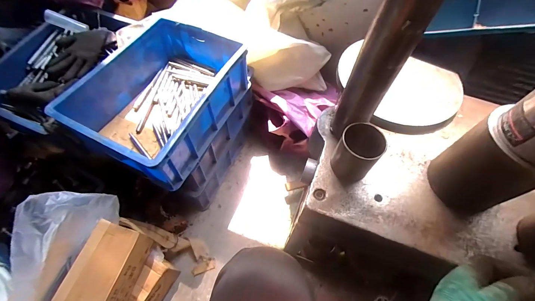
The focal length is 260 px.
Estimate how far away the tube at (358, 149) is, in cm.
44.5
